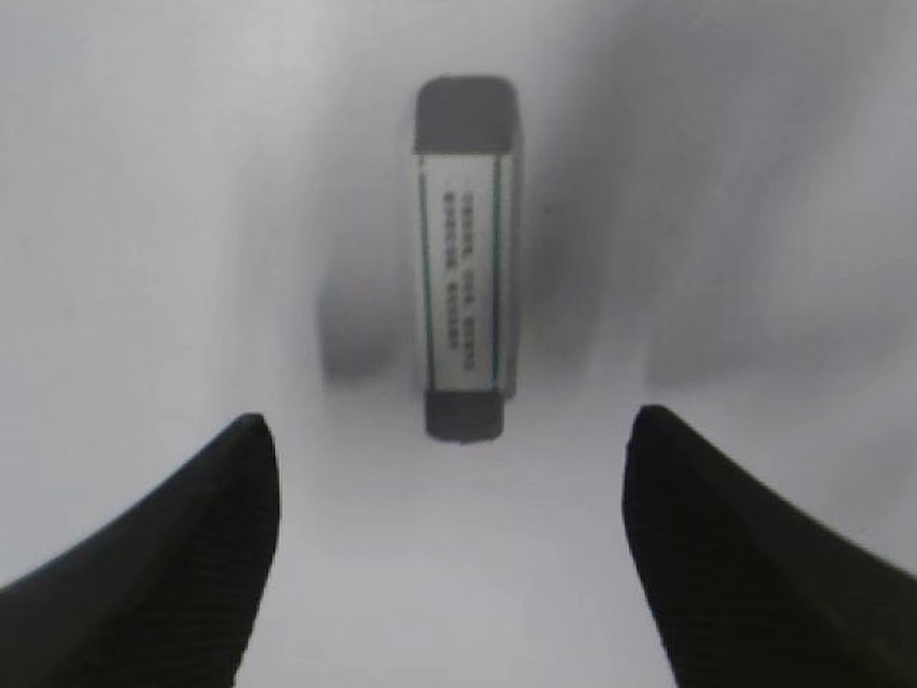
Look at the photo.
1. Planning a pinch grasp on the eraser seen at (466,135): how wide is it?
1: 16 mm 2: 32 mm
1
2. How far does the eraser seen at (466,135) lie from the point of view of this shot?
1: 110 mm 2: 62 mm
1
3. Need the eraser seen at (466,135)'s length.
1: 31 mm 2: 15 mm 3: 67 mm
3
